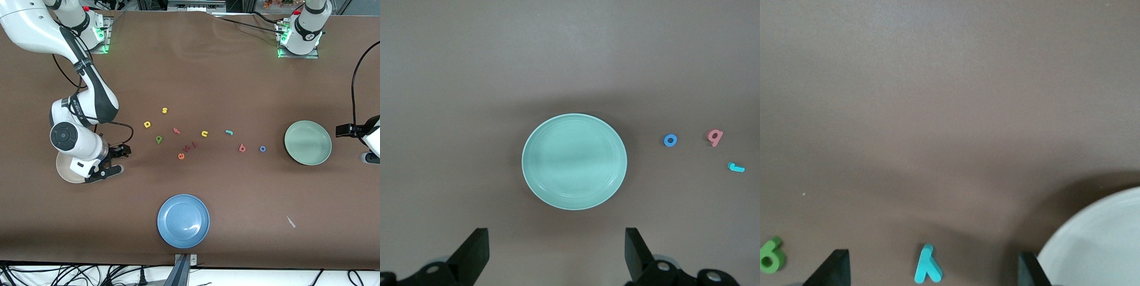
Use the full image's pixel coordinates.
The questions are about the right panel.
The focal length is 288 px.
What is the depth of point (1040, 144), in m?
0.223
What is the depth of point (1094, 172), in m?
0.223
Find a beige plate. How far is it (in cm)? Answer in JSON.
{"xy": [1132, 255], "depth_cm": 22.7}
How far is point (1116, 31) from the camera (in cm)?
20.4
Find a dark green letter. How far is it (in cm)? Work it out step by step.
Pixel: (769, 255)
Endpoints: (763, 246), (783, 266)
Size in the image = √((783 - 763)² + (266 - 246)²) = 28 px
Actual size ≈ 2.5 cm
Distance from the camera = focal length · actual size / size in the image = 288 · 2.5 / 28 = 25.7 cm
